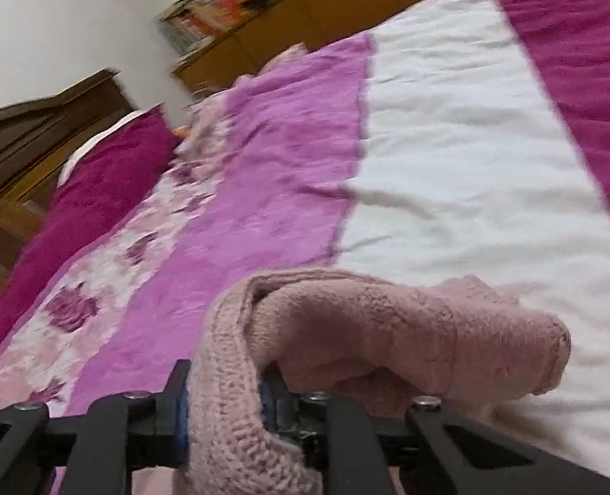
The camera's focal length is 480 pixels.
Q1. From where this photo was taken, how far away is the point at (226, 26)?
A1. around 2465 millimeters

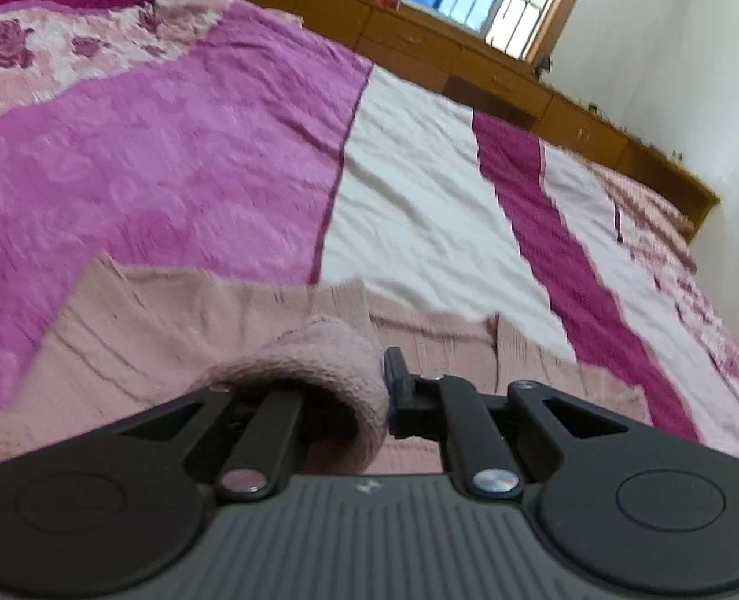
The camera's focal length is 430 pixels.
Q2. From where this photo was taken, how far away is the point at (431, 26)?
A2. around 2024 millimeters

